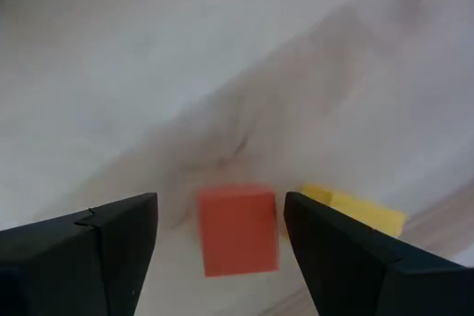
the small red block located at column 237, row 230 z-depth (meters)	0.110
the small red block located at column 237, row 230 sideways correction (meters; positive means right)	0.006
